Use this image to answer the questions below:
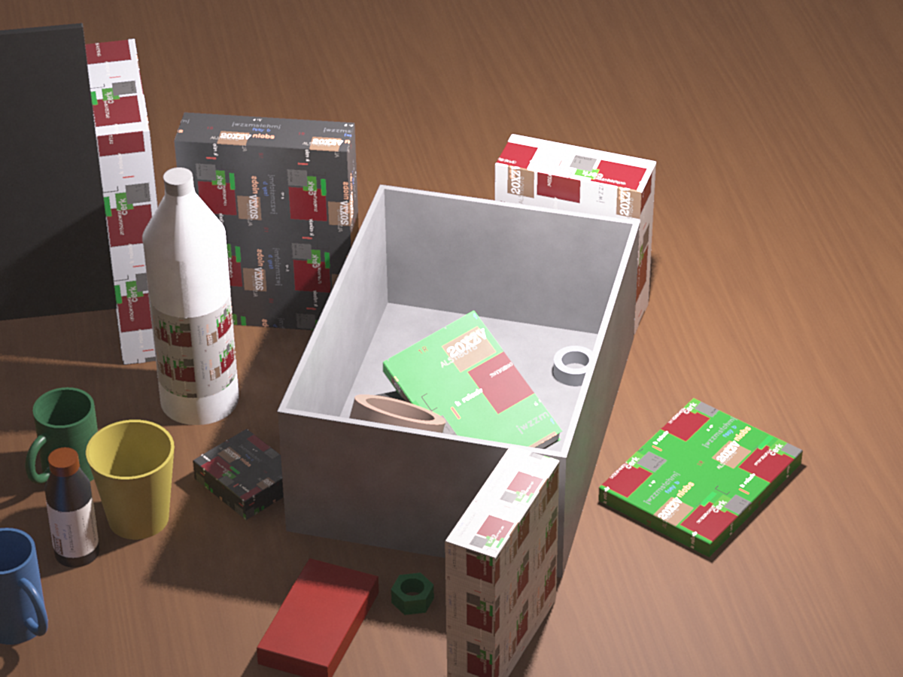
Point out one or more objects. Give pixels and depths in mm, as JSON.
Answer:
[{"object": "bottle", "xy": [190, 305], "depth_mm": 2667}, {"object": "mug", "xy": [19, 589], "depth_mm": 2479}]

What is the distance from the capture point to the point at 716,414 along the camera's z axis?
2750mm

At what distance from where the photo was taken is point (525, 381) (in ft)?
8.906

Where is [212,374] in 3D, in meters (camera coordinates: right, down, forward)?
(-0.263, 0.039, 2.736)

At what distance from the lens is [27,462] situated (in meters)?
2.642

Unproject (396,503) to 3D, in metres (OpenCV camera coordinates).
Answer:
(-0.057, 0.171, 2.579)

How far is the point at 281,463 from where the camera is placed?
8.806 feet

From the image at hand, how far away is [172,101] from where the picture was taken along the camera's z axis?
3.267 meters

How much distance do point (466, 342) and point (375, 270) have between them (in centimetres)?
17.2

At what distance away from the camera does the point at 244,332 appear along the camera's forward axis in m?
2.899

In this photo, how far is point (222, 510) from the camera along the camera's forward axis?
2.670 meters

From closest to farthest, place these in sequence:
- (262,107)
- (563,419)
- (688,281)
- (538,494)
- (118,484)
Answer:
(538,494)
(118,484)
(563,419)
(688,281)
(262,107)

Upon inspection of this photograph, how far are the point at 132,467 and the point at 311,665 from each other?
335 mm

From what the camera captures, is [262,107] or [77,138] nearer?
[77,138]

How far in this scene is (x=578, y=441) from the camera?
255.0 centimetres

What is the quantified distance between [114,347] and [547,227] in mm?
522

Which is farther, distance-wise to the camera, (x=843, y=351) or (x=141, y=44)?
(x=141, y=44)

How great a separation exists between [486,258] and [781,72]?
0.655 m
